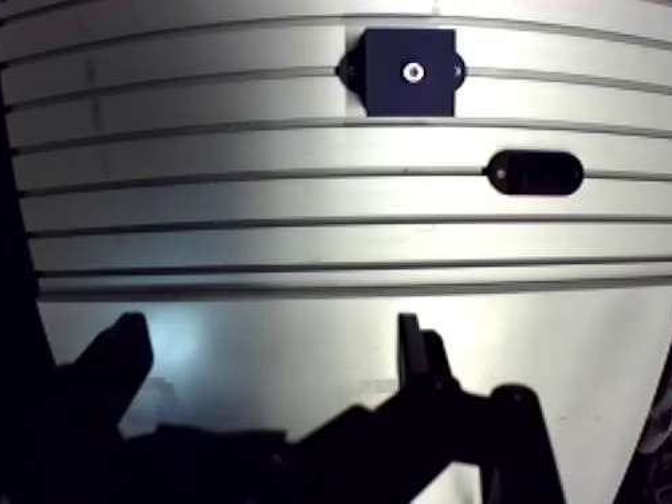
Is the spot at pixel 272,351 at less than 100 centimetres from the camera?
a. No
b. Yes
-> b
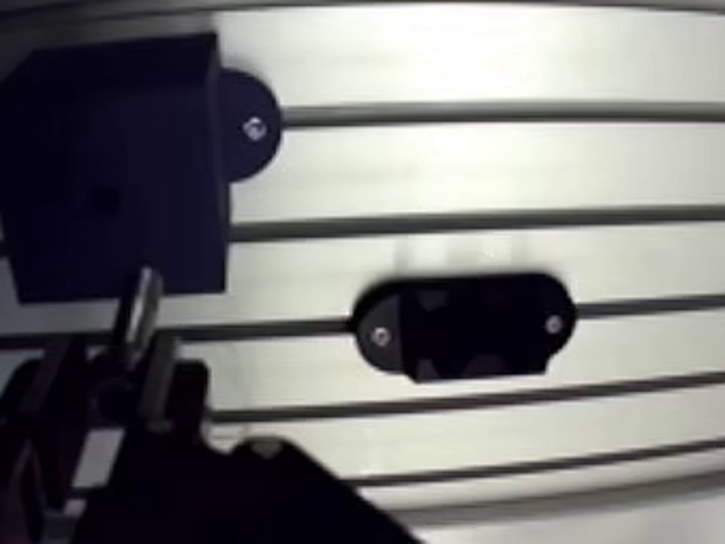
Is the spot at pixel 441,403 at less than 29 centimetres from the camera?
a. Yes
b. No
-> b
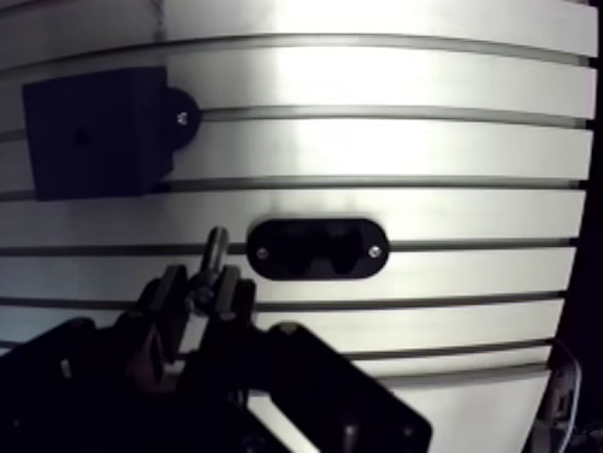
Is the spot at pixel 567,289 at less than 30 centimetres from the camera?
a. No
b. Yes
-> a
